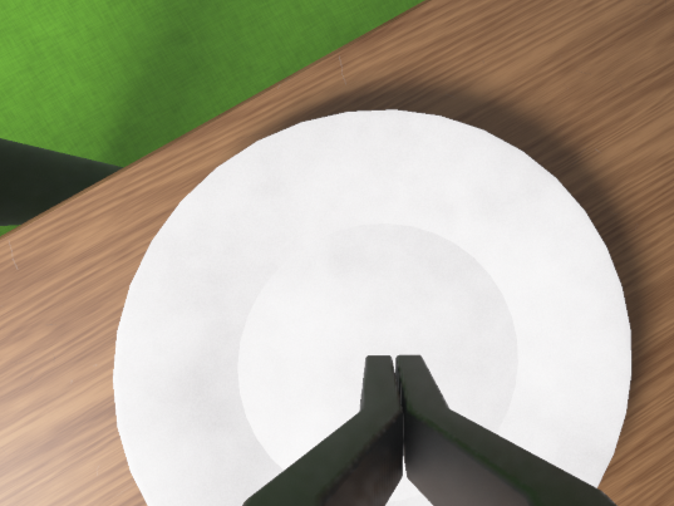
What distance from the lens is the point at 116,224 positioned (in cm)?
25.4

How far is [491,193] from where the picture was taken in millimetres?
253

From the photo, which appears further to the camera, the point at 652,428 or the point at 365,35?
the point at 652,428

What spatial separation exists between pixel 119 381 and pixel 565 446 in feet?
0.710

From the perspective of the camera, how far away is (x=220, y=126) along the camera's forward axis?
253 mm

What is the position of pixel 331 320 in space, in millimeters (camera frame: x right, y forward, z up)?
(-2, 261, -33)

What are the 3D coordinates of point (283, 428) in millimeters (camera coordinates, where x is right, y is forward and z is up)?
(-26, 264, -86)

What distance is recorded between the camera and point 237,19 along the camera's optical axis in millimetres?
933

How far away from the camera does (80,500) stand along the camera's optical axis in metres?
0.263

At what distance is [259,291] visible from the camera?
257 millimetres

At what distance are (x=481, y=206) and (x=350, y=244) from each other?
6.6 centimetres

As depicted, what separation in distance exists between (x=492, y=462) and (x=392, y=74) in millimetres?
215

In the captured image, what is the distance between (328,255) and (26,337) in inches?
5.70

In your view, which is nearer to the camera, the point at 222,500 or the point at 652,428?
the point at 222,500

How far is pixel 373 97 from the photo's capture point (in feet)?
0.846

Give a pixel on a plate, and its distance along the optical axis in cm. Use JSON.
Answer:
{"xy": [353, 283], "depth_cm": 26.1}

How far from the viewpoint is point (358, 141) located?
0.796 feet
